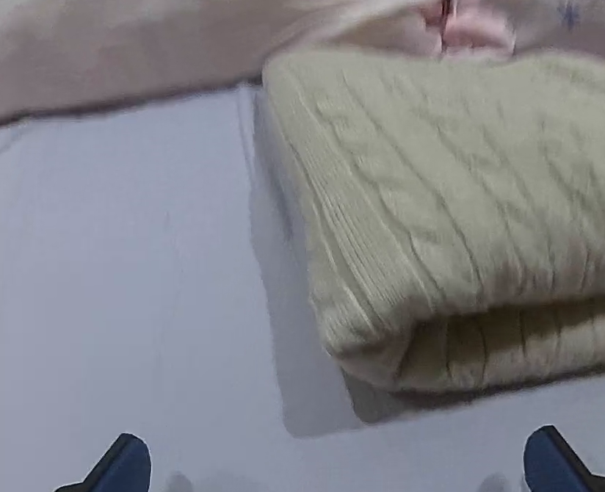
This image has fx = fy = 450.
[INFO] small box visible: NO
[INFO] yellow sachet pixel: no yellow sachet visible
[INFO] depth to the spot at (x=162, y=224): 19.5 cm
